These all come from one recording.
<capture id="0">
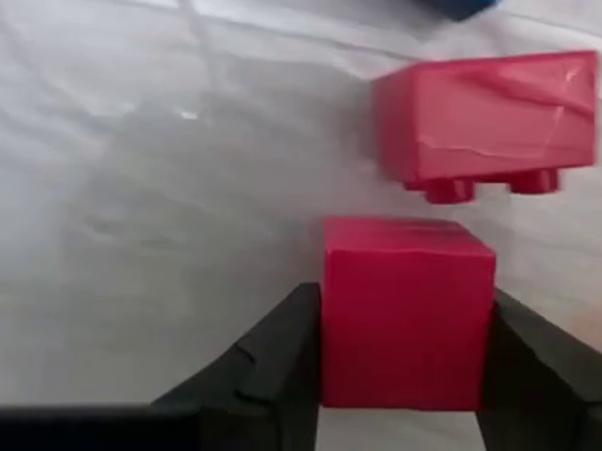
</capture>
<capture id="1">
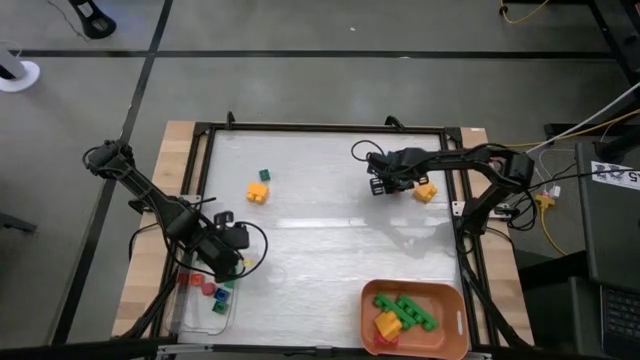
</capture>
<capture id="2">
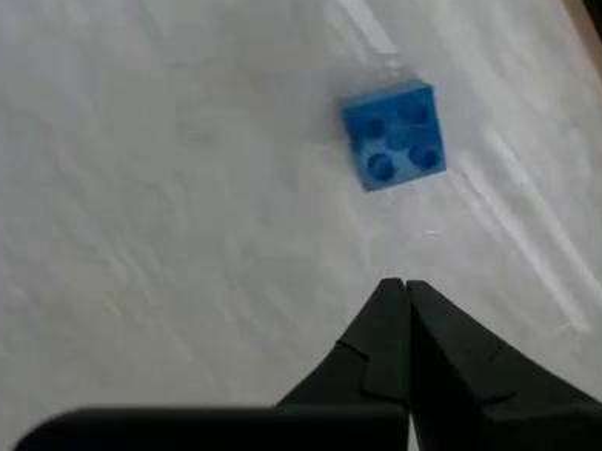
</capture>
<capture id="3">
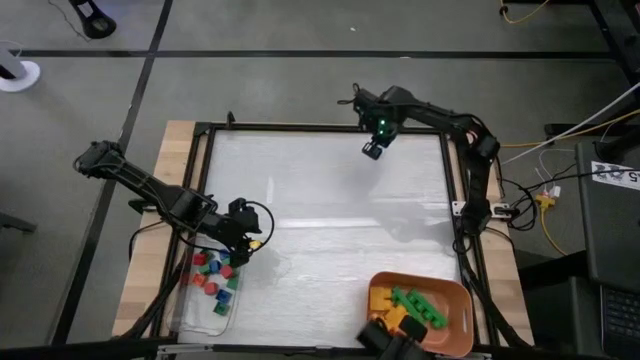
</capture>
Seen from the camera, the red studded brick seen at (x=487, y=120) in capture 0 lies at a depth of 78 millimetres.
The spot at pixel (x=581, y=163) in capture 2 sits 203 millimetres from the camera.
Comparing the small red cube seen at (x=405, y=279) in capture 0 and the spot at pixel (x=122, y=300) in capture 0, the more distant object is the spot at pixel (x=122, y=300) in capture 0.
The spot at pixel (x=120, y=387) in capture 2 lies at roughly 232 millimetres from the camera.
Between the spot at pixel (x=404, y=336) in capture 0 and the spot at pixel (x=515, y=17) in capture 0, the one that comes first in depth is the spot at pixel (x=404, y=336) in capture 0.
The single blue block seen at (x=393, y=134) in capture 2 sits 187 millimetres from the camera.
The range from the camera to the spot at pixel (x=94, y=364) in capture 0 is 121 millimetres.
